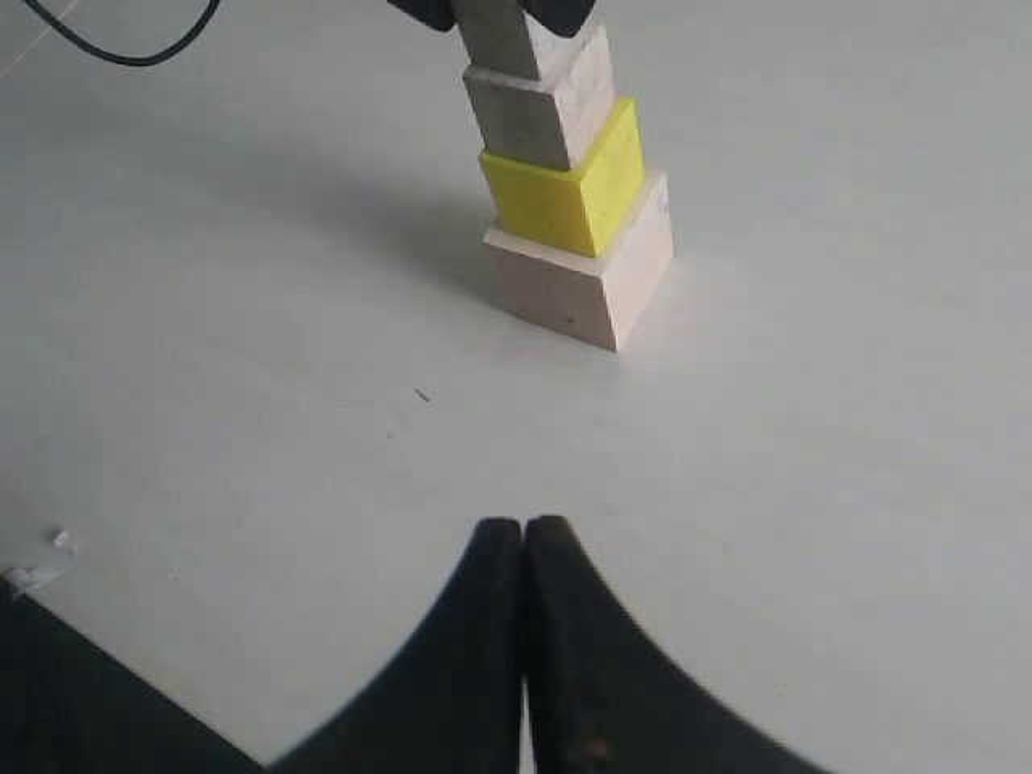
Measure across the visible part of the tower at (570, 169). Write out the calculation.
True size ≈ 8.7 cm
Edges: (487, 181), (644, 159)
Size in the image = √((644 − 487)² + (181 − 159)²) = 159 px
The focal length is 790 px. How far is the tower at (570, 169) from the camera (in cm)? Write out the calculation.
Distance = focal length × true size ÷ size in the image = 790 × 8.7 ÷ 159 = 43.2 cm
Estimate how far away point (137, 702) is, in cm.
44.6
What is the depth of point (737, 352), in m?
0.47
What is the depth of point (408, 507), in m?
0.47
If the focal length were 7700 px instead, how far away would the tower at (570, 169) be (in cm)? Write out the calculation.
Distance = focal length × true size ÷ size in the image = 7700 × 8.7 ÷ 159 = 421.3 cm
